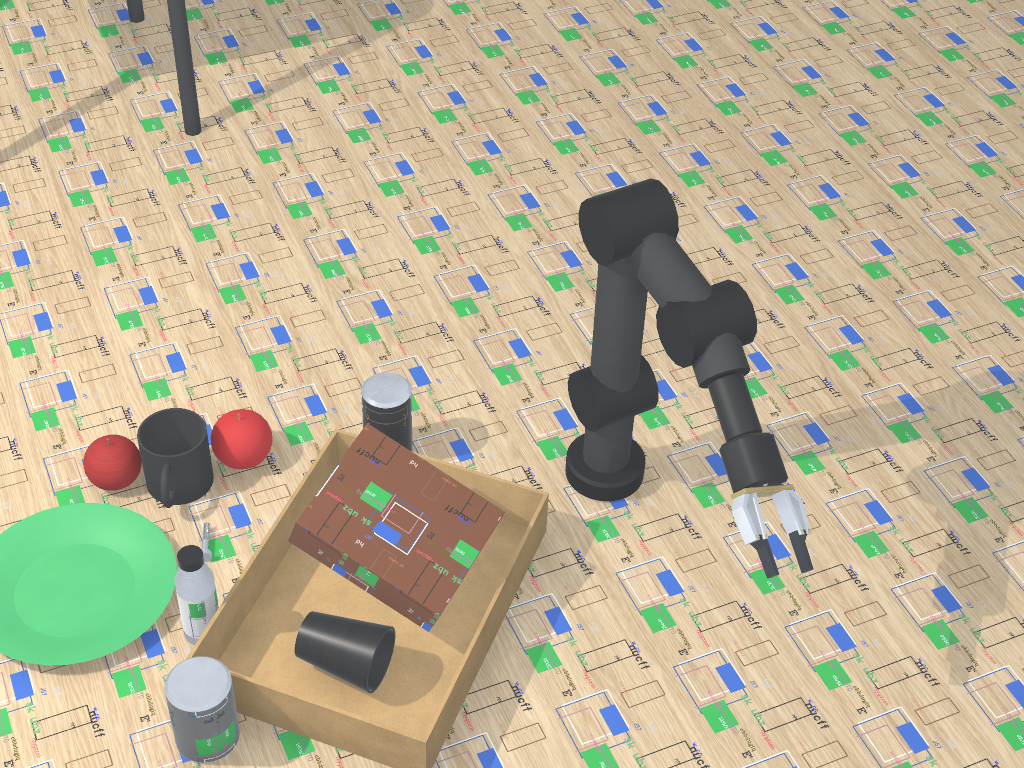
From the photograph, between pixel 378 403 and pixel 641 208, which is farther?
pixel 378 403

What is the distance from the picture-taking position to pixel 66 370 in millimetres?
2273

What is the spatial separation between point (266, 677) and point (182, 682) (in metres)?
0.156

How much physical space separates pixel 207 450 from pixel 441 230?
623 millimetres

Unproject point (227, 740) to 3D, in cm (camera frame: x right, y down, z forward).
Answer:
(-32.3, 40.5, 181.0)

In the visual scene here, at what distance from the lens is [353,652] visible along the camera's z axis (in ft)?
6.062

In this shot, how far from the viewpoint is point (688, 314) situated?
1826 mm

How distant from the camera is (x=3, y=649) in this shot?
1.901m

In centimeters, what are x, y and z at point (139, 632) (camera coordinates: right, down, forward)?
(-45.0, 30.0, 192.4)

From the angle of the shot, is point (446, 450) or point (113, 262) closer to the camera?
point (446, 450)

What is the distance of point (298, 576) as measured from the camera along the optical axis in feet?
6.613

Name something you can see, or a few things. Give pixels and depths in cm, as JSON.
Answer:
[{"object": "can", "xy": [389, 406], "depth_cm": 207.4}, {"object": "plate", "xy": [81, 582], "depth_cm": 199.7}]

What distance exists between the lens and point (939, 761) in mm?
1853

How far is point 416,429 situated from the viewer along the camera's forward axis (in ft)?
7.253

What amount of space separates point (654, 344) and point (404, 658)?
26.24 inches

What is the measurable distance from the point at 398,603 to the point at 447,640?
10.4cm

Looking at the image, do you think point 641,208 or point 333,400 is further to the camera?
point 333,400

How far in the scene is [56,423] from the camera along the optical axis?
2.198m
